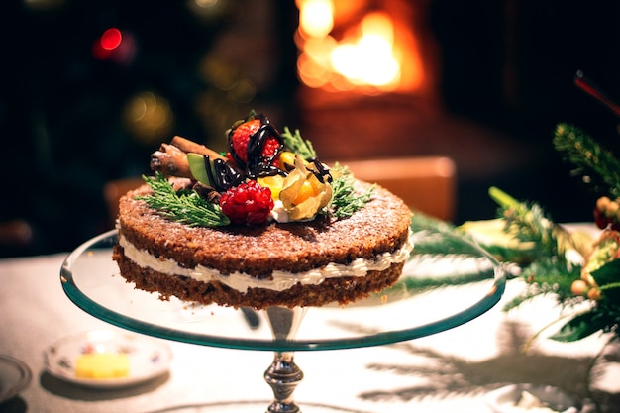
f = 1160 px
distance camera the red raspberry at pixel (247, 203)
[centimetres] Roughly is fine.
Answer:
Approximately 81 centimetres
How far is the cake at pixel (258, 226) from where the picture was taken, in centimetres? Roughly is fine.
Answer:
Approximately 84 centimetres
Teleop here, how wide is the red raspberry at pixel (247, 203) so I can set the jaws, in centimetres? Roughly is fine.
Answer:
Approximately 3 centimetres
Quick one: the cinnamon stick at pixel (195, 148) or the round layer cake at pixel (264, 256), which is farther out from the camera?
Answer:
The cinnamon stick
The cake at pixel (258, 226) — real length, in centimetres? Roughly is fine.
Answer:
Approximately 21 centimetres
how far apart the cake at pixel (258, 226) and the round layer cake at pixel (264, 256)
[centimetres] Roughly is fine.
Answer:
Approximately 5 centimetres
